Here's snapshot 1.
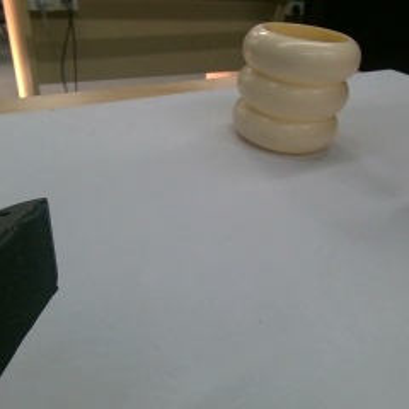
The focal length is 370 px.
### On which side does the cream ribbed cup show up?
right

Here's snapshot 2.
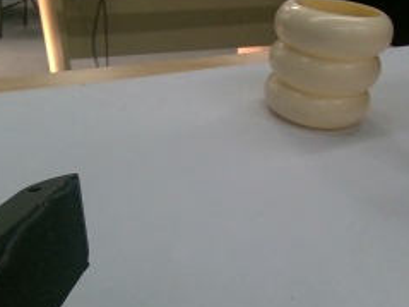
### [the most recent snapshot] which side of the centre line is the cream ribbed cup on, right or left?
right

